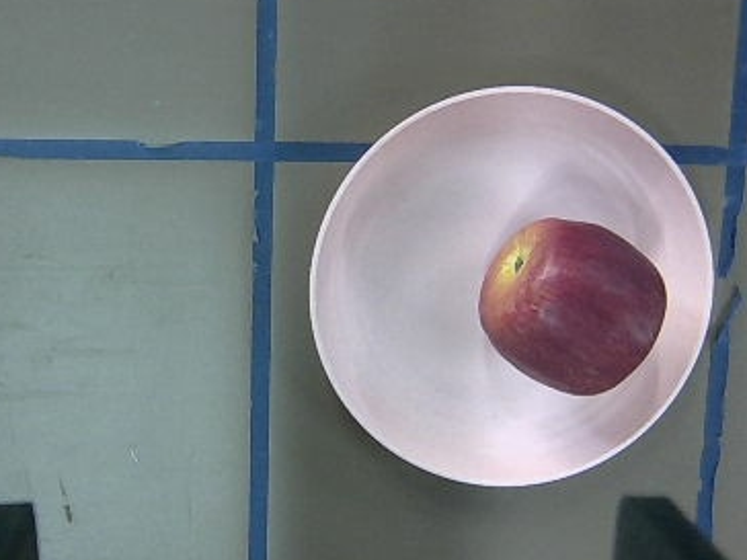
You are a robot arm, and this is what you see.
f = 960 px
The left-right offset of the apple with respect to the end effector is 120 mm right.
